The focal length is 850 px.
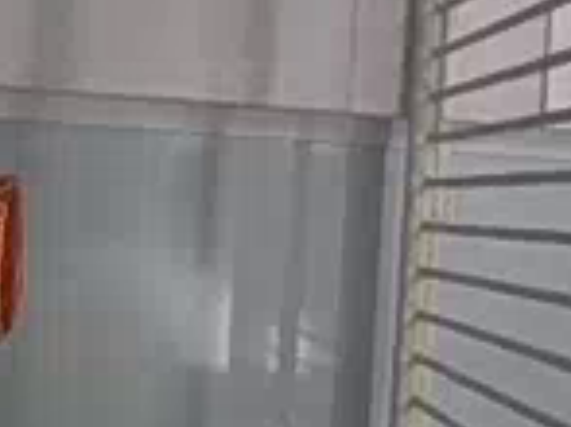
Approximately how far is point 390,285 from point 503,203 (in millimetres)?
58

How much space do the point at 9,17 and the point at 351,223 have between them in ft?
0.538

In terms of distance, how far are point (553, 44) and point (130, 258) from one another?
188mm

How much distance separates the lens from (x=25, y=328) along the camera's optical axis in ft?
1.105

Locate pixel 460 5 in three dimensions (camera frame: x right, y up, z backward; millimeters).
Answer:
(66, 80, -337)

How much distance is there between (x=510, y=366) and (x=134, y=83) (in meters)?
0.196

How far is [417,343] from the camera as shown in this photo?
33.8cm

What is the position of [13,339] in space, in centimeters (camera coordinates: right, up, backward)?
(-11.2, -5.2, -33.6)

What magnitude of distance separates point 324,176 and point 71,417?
146 mm

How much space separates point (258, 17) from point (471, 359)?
0.167 metres

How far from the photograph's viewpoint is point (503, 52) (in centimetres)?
34.3

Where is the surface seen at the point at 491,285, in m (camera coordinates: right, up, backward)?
(0.064, -0.023, -0.280)

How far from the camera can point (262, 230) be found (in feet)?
1.173

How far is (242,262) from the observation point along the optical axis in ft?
1.169

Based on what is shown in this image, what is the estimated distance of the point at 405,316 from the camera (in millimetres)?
342

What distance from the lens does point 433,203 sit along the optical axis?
13.47 inches

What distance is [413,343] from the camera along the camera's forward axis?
339mm

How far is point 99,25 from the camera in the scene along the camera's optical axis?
1.064 ft
